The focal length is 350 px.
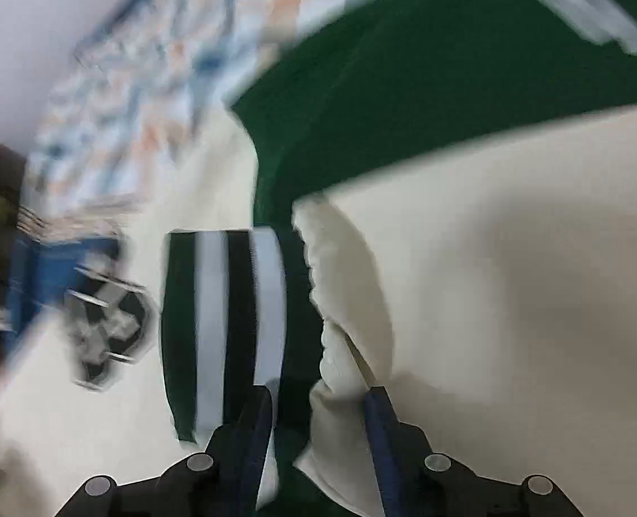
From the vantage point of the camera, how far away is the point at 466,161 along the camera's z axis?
0.463 feet

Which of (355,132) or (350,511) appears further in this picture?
(355,132)

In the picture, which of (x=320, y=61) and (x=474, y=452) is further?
(x=320, y=61)

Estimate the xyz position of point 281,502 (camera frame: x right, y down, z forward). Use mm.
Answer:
(-15, 97, 114)

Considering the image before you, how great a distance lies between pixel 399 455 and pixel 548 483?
39 millimetres

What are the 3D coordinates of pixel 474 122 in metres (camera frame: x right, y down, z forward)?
(0.068, -0.062, 0.134)

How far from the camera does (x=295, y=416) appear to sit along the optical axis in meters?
0.120

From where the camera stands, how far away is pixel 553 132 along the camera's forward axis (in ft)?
0.407

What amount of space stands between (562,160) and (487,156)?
0.035m

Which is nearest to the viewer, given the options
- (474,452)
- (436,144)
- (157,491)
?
(157,491)

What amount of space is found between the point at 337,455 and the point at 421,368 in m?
0.046

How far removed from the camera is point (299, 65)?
170 mm

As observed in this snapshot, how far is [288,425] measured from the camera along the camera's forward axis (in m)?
0.119

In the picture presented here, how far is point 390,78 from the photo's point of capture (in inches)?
5.55

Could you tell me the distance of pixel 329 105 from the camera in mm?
153

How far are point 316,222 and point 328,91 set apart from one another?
70 mm

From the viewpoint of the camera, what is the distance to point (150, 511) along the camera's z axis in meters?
0.054

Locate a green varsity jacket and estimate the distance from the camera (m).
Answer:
[433,71], 0.133 m
